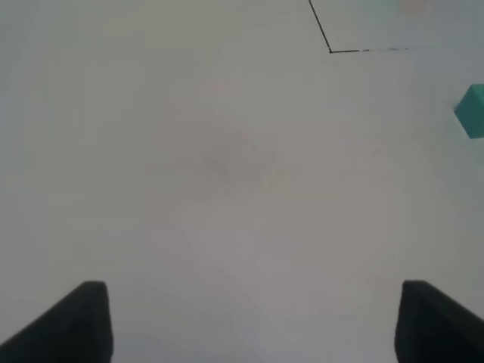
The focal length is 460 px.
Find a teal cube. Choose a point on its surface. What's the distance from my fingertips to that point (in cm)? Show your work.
Where the fingertips would meet: pixel (258, 296), depth: about 12.4 cm
Teal cube: pixel (470, 111), depth: about 46.6 cm
Forward = object depth - fingertip depth = 46.6 - 12.4 = 34.2 cm
Right of the fingertips: about 22.2 cm
Down from the fingertips: about -10.3 cm
Straight-line distance = sqrt(forward^2 + right^2 + down^2) = sqrt(34.2^2 + 22.2^2 + (-10.3)^2) = 42.1 cm
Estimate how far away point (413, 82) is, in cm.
50.7
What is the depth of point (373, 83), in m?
0.50
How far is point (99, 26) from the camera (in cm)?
51.4
